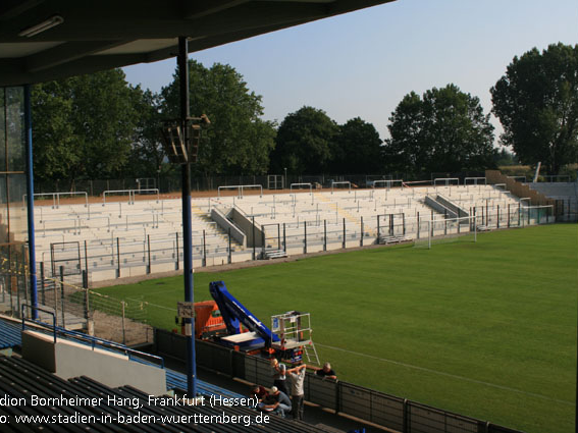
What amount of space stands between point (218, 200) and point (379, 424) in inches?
1415

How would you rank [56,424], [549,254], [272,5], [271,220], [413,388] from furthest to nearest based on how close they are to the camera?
[271,220] → [549,254] → [413,388] → [272,5] → [56,424]

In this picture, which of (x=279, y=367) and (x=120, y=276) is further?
(x=120, y=276)

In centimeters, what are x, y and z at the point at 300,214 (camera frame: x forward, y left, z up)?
(4796, -89, 16)

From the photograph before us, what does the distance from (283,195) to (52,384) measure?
139 feet

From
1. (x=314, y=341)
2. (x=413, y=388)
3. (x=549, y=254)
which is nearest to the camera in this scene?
(x=413, y=388)

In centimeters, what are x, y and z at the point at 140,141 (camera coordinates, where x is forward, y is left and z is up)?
(7485, 1831, 928)

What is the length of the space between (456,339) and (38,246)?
2352 cm

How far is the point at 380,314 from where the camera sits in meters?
21.8

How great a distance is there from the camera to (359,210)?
52.6m

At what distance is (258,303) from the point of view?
79.3 feet

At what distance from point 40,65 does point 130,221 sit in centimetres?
2472

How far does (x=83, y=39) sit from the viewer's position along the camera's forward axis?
11139mm

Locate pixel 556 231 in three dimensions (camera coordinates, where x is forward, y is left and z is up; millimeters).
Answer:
(51609, -22847, -1309)

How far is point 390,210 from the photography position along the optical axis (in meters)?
54.0

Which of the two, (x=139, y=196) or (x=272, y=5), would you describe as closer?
(x=272, y=5)

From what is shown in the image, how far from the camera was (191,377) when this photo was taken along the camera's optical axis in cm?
1131

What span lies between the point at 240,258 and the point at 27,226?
19100 millimetres

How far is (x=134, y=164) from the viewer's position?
73.4 metres

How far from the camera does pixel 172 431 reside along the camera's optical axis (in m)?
8.43

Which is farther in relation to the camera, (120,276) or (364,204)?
(364,204)

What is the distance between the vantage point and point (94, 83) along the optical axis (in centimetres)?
6111

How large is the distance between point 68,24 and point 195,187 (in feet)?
168
